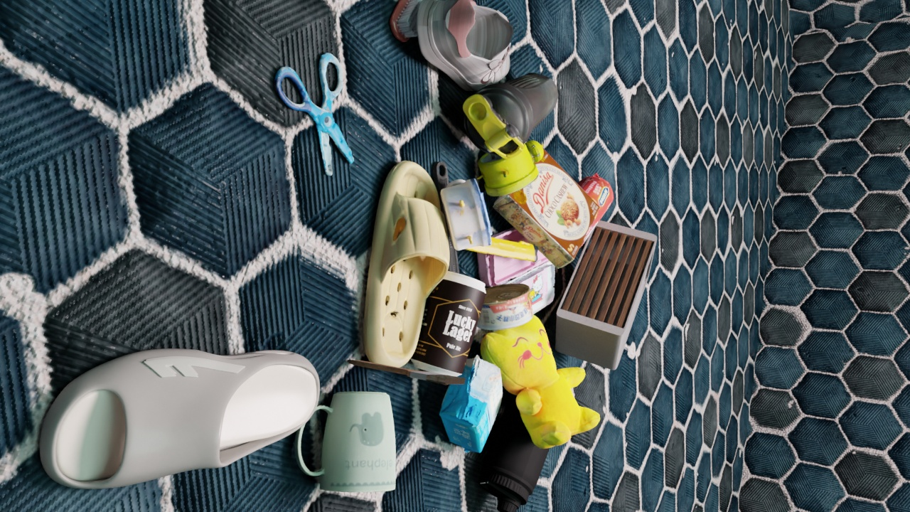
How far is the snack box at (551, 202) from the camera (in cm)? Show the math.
Edges: (503, 195), (570, 262)
True span parallel to the image plane ≈ 15.1 cm
Apparent span = sqrt((570 - 503)^2 + (262 - 195)^2) = 95 px
Focal length ≈ 650 px
Depth = focal length * true span / apparent span = 650 * 15.1 / 95 = 103.3 cm
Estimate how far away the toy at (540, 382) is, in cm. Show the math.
Edges: (498, 330), (566, 442)
True span parallel to the image plane ≈ 19.4 cm
Apparent span = sqrt((566 - 498)^2 + (442 - 330)^2) = 131 px
Depth = focal length * true span / apparent span = 650 * 19.4 / 131 = 96.3 cm
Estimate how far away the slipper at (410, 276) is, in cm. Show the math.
Edges: (421, 166), (390, 366)
True span parallel to the image plane ≈ 24.9 cm
Apparent span = sqrt((421 - 390)^2 + (366 - 166)^2) = 202 px
Depth = focal length * true span / apparent span = 650 * 24.9 / 202 = 80.1 cm
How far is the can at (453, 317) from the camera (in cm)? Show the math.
Edges: (462, 274), (435, 372)
True span parallel to the image plane ≈ 13.3 cm
Apparent span = sqrt((462 - 435)^2 + (372 - 274)^2) = 102 px
Depth = focal length * true span / apparent span = 650 * 13.3 / 102 = 84.8 cm
